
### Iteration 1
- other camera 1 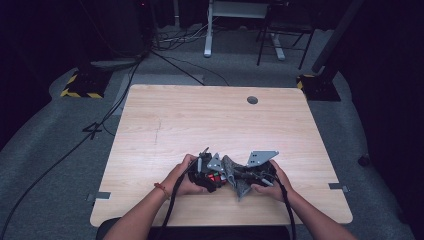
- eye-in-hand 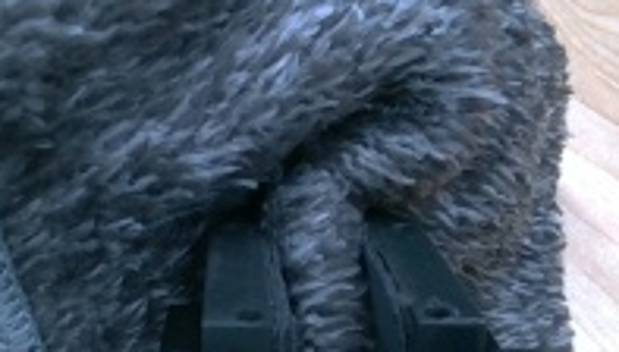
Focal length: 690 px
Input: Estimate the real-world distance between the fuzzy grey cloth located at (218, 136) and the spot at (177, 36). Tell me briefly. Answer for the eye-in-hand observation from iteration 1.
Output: I'd say 12 mm.

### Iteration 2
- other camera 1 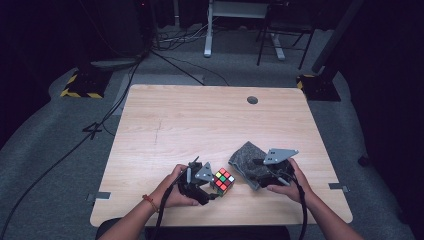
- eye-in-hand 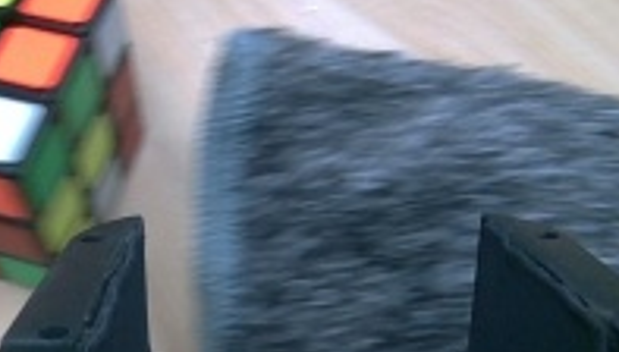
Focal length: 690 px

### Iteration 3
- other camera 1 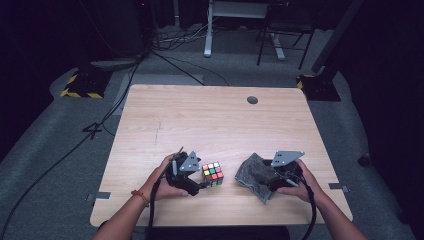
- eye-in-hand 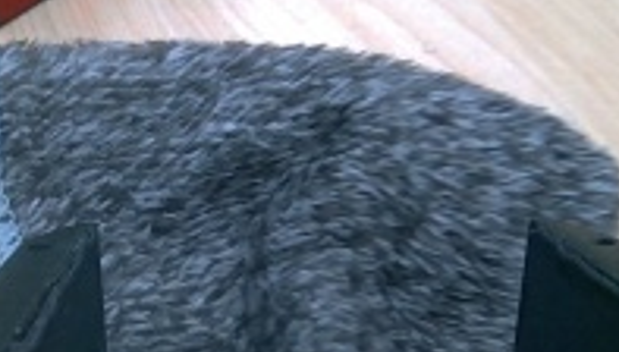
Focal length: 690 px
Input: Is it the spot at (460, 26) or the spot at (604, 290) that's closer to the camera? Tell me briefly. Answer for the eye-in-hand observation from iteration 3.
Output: It's the spot at (604, 290).
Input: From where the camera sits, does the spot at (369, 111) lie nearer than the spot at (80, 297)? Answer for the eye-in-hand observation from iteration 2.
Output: nope
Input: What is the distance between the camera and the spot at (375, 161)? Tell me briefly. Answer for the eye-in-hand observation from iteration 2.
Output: 150 mm or so.
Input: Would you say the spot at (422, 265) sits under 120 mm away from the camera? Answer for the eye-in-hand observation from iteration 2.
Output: nope
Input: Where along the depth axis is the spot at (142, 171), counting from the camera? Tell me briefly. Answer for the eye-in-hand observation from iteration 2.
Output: It's about 194 mm away.
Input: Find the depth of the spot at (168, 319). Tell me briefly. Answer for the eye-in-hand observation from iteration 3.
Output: Close to 141 mm.
